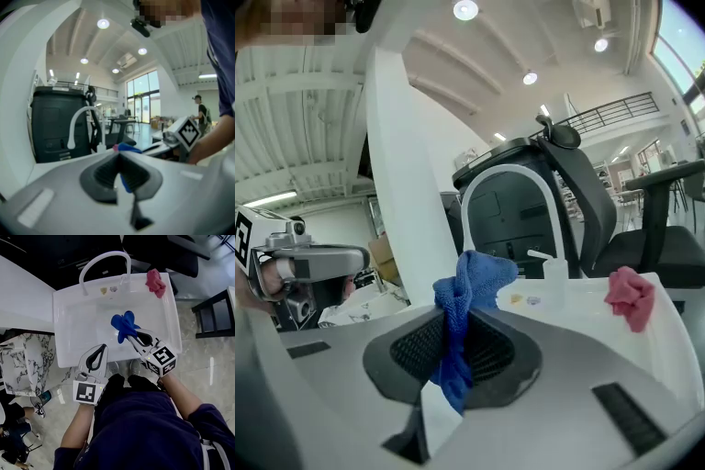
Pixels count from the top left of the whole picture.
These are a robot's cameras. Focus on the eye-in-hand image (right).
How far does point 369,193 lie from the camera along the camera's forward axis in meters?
2.878

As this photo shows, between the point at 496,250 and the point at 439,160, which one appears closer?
the point at 496,250

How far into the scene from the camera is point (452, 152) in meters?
2.104

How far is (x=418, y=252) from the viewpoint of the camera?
0.535 m

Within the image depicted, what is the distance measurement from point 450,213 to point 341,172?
2.527 metres

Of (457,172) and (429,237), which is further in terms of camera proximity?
(457,172)

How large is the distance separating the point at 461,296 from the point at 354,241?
152.33 inches

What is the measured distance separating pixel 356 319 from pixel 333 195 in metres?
3.848

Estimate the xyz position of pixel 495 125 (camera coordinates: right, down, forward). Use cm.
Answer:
(110.6, -447.9, 486.0)

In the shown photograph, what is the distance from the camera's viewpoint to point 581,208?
0.473 metres

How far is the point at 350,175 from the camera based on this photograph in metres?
2.014

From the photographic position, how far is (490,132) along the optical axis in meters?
5.068

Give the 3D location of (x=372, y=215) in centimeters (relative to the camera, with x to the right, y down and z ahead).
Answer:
(-155.3, -31.4, 190.2)

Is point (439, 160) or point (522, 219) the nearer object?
point (522, 219)

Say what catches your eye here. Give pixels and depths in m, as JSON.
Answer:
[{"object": "blue towel", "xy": [471, 275], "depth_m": 0.114}, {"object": "small bottle", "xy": [555, 272], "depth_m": 0.284}]

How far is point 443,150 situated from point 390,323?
7.688 feet

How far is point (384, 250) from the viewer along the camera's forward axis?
132.1cm

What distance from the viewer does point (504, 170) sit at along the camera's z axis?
0.280 meters
